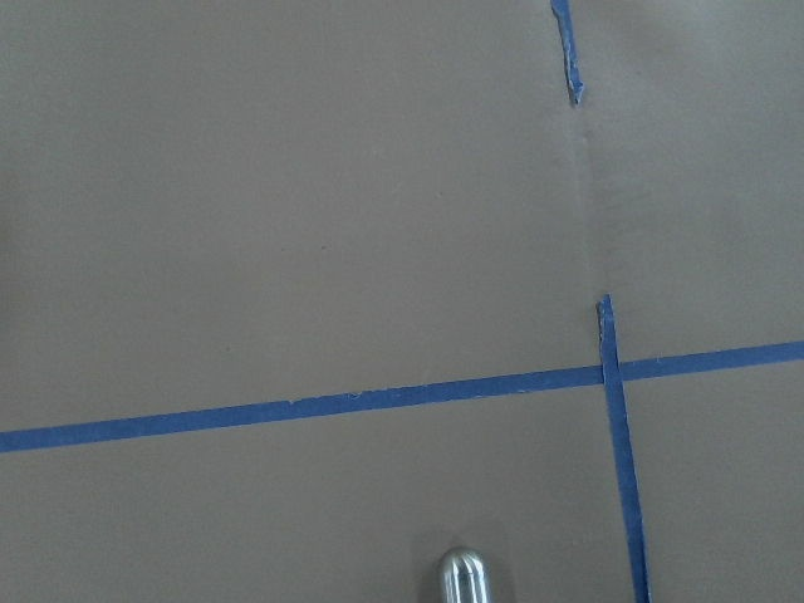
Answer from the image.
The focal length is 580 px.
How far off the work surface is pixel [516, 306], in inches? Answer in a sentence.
It's 0.0 in up.

